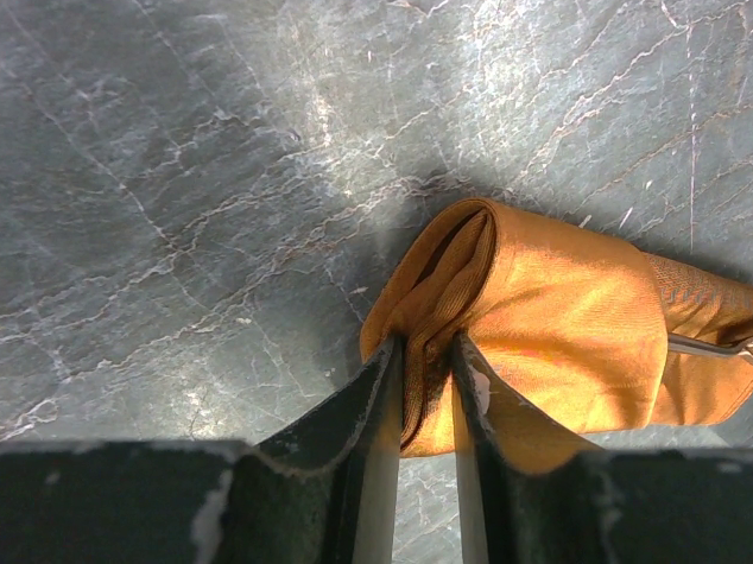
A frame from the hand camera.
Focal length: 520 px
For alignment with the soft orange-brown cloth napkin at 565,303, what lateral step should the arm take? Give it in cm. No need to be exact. 4 cm to the right, approximately.
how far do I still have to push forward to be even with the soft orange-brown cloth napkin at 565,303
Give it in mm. Around 12 mm forward.
